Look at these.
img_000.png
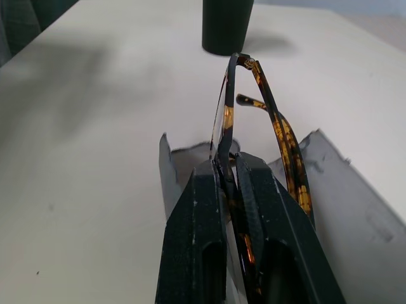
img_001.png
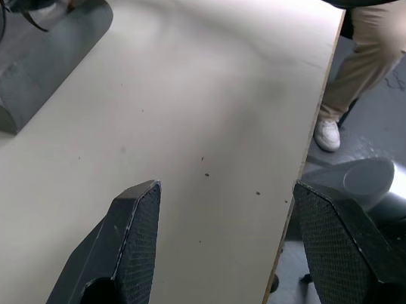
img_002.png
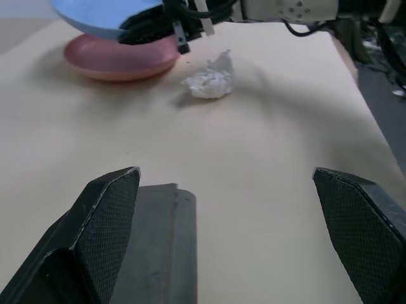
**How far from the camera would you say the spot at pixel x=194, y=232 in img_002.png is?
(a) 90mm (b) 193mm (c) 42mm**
b

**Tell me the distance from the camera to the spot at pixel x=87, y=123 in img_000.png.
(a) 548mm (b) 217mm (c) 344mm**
b

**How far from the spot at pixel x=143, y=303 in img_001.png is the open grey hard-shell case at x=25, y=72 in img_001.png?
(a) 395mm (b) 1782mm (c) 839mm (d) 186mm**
d

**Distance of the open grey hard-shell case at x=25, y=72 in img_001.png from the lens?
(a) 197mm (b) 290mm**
a

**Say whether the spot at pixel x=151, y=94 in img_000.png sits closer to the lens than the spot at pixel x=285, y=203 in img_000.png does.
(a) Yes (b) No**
b

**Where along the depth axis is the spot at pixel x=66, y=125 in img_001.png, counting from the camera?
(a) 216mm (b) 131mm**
a

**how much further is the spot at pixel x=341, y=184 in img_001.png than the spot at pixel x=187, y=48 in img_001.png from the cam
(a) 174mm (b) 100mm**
b

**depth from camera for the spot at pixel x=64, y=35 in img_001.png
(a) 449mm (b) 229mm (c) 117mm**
b

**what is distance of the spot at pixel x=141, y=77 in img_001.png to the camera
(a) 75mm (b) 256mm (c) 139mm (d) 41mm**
b

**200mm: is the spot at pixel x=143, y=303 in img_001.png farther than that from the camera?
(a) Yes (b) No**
b

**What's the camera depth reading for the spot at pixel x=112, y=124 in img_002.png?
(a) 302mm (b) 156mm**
a

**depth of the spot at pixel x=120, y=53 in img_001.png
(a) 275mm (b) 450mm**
a

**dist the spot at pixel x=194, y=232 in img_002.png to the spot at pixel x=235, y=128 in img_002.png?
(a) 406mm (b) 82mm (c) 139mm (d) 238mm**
c

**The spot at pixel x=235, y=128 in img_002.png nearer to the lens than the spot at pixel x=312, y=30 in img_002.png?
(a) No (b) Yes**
b

